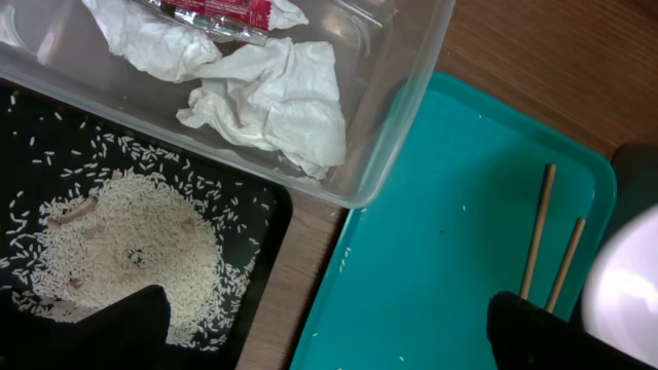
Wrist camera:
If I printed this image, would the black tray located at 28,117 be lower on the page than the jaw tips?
No
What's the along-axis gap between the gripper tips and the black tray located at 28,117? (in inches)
7.4 in
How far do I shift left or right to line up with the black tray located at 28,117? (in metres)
Left 0.239 m
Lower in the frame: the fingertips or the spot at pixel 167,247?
The fingertips
